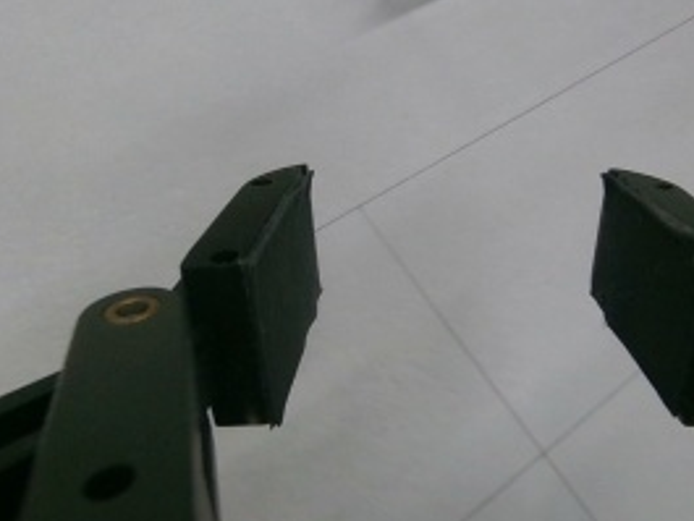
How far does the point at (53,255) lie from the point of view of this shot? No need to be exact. 18 cm.
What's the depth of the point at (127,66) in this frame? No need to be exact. 20 cm.
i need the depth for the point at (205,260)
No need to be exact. 8 cm.
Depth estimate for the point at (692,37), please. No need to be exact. 22 cm.
